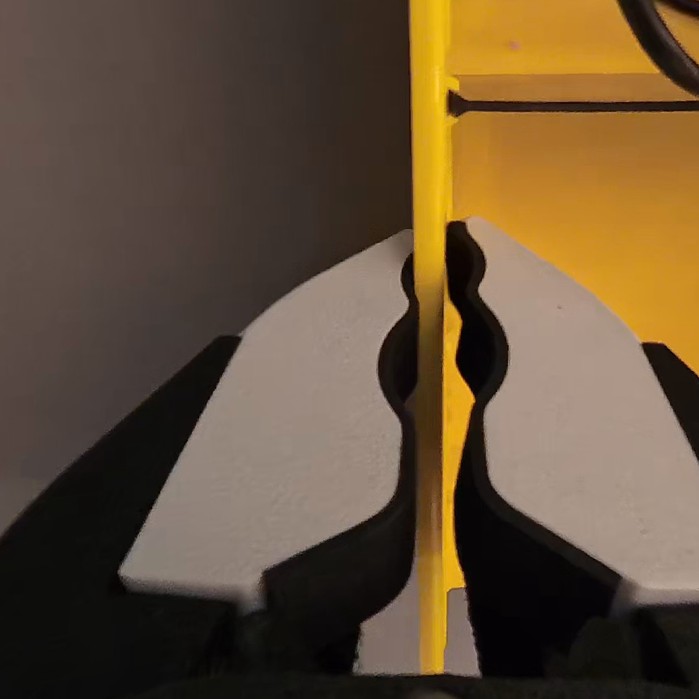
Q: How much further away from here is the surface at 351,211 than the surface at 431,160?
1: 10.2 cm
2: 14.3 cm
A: 1
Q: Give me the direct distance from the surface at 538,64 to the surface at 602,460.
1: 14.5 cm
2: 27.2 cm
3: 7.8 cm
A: 1
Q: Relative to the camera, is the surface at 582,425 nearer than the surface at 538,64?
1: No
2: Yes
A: 2
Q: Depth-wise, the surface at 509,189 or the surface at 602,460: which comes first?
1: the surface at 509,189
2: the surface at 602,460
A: 2
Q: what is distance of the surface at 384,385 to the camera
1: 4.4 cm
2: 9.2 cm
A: 2
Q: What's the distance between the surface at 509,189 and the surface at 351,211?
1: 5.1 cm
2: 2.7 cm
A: 1
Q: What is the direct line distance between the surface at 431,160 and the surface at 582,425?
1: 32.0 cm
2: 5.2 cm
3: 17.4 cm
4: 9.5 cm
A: 2
